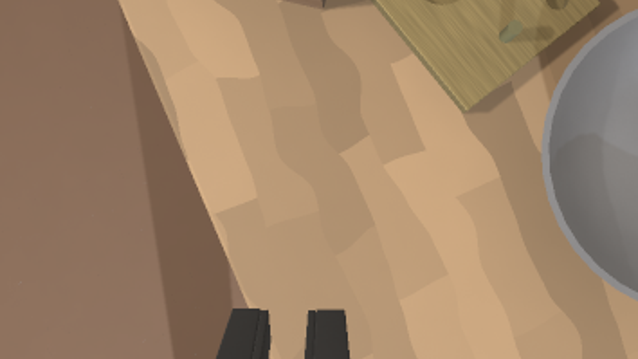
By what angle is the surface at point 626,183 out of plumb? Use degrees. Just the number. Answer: 90
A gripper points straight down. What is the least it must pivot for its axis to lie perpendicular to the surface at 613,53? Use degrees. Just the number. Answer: 48
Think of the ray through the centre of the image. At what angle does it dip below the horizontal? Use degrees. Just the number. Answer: 87
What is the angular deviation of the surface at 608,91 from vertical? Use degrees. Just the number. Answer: 61
